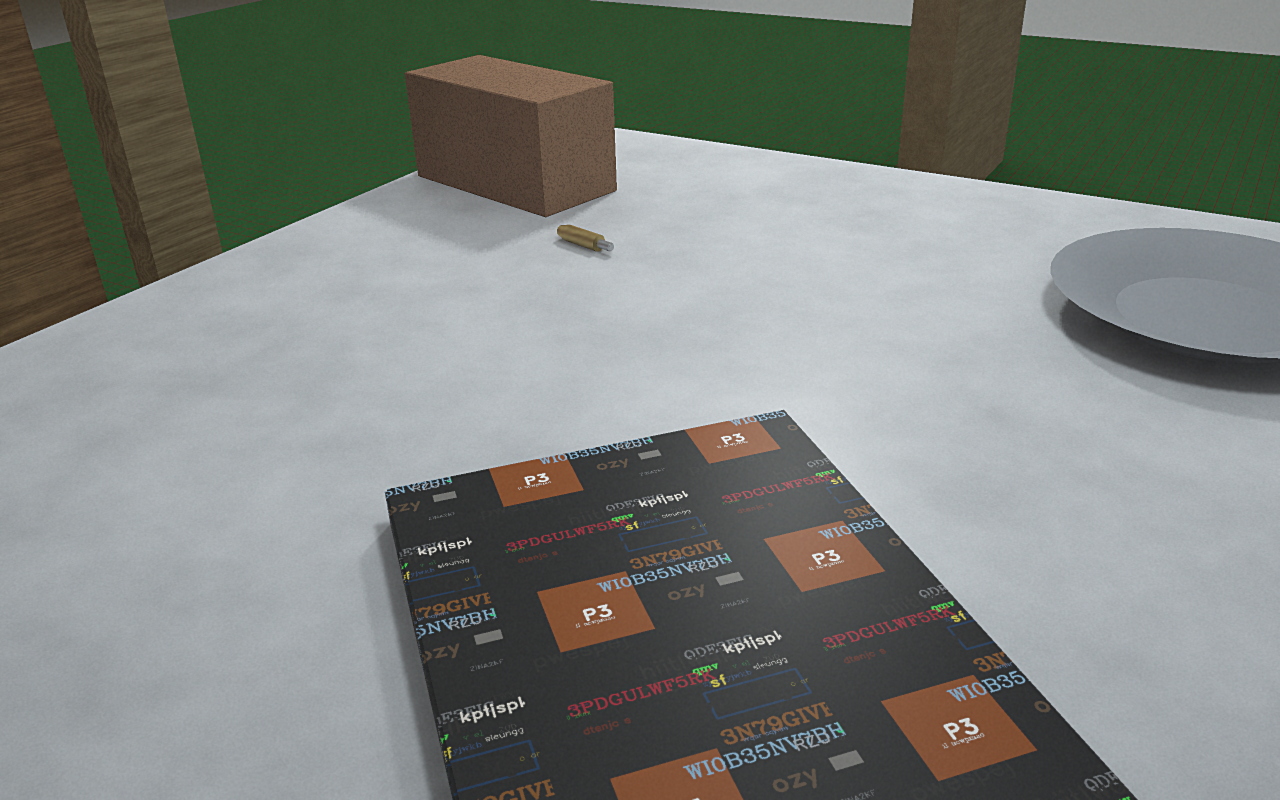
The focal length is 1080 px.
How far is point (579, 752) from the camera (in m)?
0.298
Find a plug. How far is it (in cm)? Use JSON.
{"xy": [584, 238], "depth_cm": 65.7}
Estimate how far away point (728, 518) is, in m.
0.390
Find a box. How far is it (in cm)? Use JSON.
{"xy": [514, 132], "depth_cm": 70.0}
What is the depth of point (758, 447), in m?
0.431
